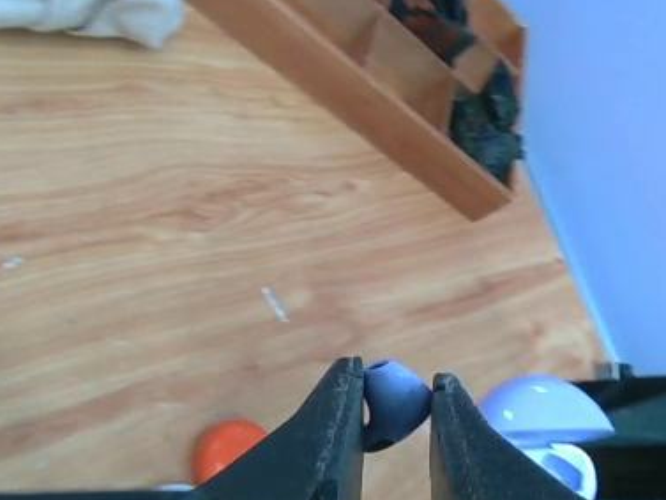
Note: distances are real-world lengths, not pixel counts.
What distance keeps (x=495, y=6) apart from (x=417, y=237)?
318mm

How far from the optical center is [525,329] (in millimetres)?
619

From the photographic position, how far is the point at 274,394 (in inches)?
16.85

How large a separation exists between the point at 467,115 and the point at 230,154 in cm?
21.9

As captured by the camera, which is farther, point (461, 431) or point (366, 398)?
point (366, 398)

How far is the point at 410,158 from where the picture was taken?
0.587m

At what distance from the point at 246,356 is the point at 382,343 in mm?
116

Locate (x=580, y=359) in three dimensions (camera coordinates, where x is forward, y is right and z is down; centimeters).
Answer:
(65.7, 24.5, 10.8)

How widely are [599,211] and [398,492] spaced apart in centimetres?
46.3

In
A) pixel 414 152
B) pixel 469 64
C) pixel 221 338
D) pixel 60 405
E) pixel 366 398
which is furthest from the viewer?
pixel 469 64

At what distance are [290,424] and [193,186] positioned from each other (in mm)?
363

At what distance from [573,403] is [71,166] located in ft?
1.055

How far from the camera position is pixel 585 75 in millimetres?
763

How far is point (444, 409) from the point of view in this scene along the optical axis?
11.4 cm

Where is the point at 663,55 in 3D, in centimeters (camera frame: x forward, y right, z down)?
(69.9, 34.3, -20.2)

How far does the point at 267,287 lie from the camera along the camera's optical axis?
458mm

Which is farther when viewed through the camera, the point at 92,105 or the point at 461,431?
the point at 92,105

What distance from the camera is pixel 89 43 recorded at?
451mm

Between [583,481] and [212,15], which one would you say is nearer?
[583,481]

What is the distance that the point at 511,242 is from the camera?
2.169 feet

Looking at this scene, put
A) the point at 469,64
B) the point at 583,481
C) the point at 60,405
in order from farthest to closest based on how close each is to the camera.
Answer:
the point at 469,64 > the point at 60,405 > the point at 583,481

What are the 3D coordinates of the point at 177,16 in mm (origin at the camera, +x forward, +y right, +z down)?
(458, -97, -147)

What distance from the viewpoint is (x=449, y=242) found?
1.964ft
